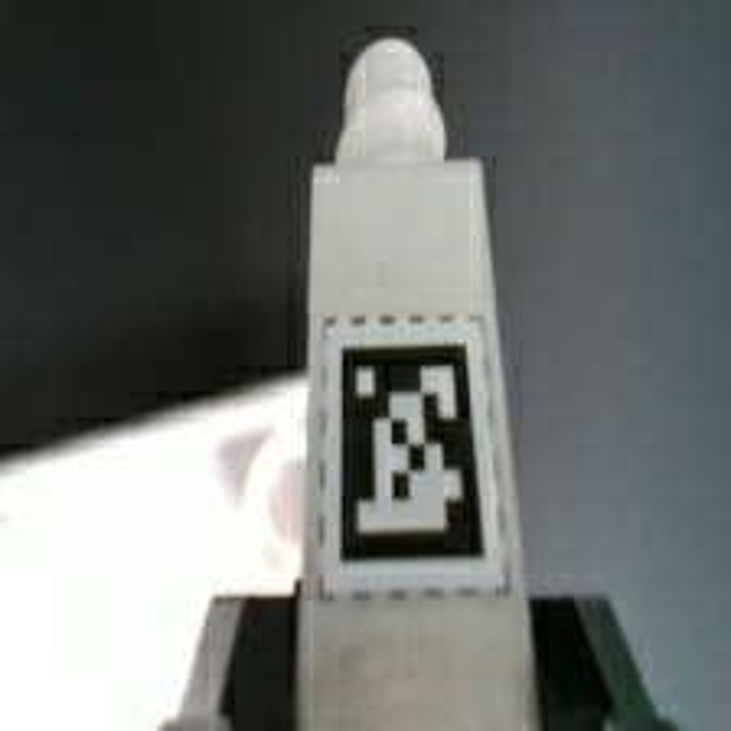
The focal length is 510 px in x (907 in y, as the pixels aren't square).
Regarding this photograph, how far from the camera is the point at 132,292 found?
0.200m

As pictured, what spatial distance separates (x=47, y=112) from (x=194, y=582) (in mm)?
116

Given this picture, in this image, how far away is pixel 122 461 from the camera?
7.67 inches

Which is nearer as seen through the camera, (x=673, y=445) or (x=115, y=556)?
(x=115, y=556)

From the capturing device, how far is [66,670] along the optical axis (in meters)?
0.194

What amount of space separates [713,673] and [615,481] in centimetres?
6.5

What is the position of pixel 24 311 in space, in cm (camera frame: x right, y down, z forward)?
(-13.1, -1.0, 19.6)

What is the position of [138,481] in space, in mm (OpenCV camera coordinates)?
(-88, 26, 196)

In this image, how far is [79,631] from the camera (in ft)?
0.637

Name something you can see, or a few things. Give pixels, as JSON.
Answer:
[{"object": "leg", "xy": [399, 360]}]

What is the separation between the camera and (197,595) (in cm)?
19.8

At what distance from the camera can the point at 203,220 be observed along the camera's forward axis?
0.203 meters

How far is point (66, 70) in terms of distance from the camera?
19.9 cm

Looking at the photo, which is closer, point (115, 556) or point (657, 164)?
point (115, 556)

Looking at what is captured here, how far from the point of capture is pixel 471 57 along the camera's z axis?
0.702 ft

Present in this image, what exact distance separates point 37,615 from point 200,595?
0.196 ft

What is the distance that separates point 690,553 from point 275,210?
191 millimetres
